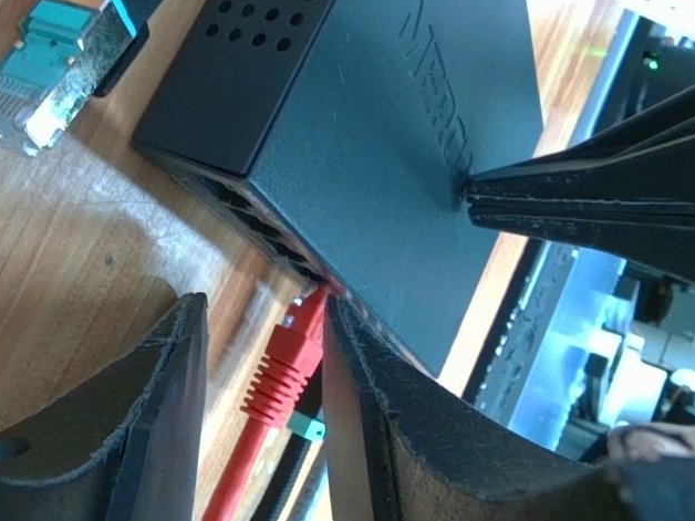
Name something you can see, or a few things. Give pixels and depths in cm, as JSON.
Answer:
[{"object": "loose teal plug", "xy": [69, 45], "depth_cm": 8.9}, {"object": "red plug", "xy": [292, 356], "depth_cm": 16.5}]

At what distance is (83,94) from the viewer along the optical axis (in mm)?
92

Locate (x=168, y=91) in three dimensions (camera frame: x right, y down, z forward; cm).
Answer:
(-3.0, -2.9, 11.8)

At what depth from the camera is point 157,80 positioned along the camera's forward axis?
11.9cm

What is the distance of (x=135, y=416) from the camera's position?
8.4 cm

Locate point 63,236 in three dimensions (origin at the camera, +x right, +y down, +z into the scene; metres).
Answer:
(-0.046, -0.004, 0.112)

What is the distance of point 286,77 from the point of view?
11.3cm

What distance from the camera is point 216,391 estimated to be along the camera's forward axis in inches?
6.76

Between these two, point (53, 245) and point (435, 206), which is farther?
point (435, 206)

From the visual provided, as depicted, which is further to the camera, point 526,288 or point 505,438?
point 526,288

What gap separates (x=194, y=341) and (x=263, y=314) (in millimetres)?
65

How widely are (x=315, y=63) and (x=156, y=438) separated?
66mm

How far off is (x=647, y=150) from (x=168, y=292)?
11.0 centimetres

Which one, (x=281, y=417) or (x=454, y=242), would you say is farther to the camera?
(x=454, y=242)

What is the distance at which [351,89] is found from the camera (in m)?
0.130

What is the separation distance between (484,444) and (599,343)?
0.936m

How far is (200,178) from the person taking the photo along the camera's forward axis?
0.391ft

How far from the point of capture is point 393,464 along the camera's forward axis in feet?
0.247
